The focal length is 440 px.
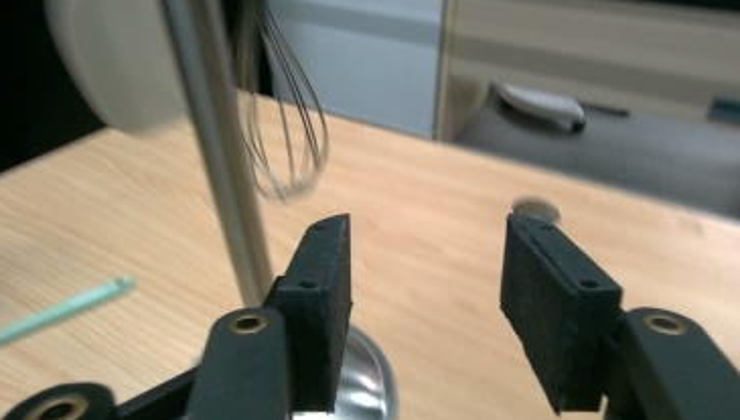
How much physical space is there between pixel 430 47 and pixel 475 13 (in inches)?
6.85

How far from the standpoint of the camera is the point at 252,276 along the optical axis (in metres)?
0.21

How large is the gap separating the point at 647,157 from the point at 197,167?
1705 mm

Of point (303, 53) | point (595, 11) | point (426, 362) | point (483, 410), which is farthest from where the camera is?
point (303, 53)

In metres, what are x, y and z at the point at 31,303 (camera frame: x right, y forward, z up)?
(-0.274, 0.367, -0.076)

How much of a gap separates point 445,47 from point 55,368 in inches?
54.69

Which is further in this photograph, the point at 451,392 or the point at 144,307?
the point at 144,307

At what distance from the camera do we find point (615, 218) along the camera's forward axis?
1.444ft

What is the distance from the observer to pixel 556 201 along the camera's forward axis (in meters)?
0.47

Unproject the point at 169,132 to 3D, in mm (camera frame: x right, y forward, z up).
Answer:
(-267, 603, 103)

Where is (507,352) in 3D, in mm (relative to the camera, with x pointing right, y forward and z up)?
(102, 318, -105)

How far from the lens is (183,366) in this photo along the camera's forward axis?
317 millimetres

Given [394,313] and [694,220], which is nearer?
[394,313]

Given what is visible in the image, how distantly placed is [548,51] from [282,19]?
3.243ft

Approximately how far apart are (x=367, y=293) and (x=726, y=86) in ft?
4.14

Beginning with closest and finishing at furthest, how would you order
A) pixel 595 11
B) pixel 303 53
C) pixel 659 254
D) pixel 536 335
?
pixel 536 335 → pixel 659 254 → pixel 595 11 → pixel 303 53

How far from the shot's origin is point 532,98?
71.56 inches

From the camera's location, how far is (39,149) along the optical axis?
1416 millimetres

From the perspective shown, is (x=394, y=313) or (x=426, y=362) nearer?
(x=426, y=362)

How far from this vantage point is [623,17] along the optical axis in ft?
3.81

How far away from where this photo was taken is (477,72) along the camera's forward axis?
1462 millimetres

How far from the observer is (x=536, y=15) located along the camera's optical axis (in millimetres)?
1274

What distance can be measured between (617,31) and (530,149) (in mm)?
584
